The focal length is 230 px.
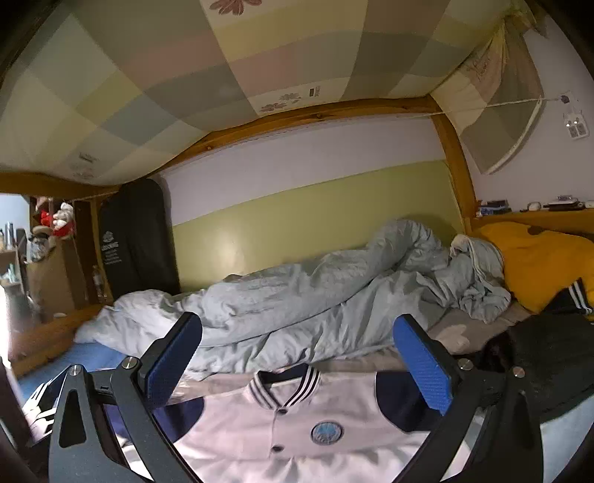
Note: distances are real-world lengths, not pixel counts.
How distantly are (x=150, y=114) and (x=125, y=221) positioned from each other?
26.75 inches

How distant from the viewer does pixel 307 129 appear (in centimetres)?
96.9

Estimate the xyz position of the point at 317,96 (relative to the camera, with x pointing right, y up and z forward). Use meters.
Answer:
(0.080, 0.580, 0.730)

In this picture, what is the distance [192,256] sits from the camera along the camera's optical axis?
3.345ft

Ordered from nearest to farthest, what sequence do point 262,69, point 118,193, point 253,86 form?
point 262,69 → point 253,86 → point 118,193

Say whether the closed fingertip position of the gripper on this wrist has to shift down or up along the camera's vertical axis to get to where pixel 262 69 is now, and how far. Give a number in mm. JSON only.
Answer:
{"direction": "up", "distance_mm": 519}

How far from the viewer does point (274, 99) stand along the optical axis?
69.3cm

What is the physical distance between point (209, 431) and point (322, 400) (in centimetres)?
27.2

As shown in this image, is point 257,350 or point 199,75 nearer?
point 199,75

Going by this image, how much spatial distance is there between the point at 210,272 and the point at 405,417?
959mm

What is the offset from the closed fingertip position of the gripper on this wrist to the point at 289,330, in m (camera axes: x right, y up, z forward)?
(-0.020, -0.195, 0.490)

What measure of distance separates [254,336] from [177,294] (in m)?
0.610

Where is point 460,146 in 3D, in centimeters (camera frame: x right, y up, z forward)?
(86.3, 53.0, 87.9)

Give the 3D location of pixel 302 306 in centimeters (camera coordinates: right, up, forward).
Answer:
(1.6, -16.4, 63.3)

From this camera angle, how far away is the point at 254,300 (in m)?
0.674

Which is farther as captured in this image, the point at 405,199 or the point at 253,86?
the point at 405,199

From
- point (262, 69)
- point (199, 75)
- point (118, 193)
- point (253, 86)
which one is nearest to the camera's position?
point (199, 75)

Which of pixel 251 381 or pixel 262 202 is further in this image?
pixel 262 202

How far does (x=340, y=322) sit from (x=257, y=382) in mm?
282

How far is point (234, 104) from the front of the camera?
64.8 cm

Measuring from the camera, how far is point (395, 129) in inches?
37.49

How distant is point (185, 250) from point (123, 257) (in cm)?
37.4

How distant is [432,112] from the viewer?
88.1 cm

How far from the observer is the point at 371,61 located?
0.506m

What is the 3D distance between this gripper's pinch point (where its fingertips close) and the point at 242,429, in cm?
44.2

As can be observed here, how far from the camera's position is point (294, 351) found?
1.908ft

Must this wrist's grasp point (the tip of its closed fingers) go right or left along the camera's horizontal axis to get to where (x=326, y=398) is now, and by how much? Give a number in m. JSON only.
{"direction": "right", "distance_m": 0.066}
